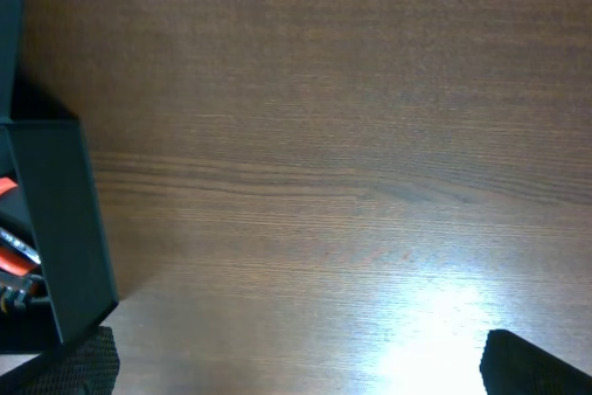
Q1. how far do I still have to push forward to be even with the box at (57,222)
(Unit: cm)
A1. 19.4 centimetres

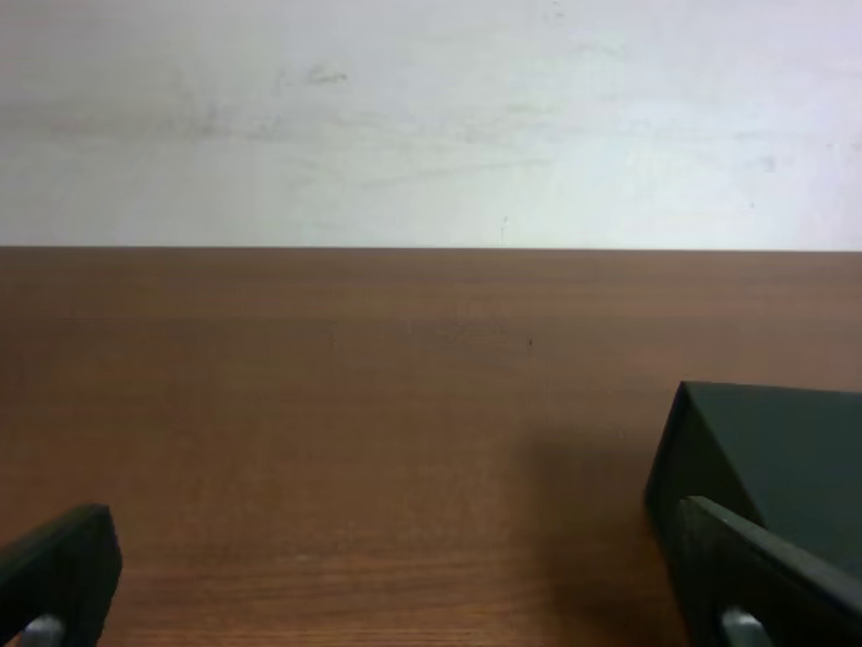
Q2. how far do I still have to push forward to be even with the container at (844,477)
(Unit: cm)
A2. 10.9 centimetres

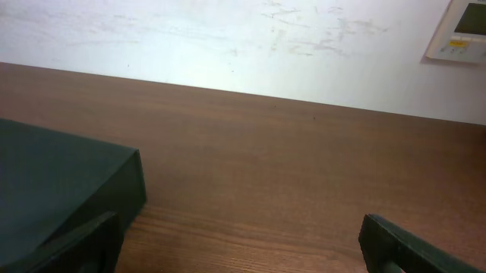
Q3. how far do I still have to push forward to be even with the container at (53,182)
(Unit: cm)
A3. 10.5 centimetres

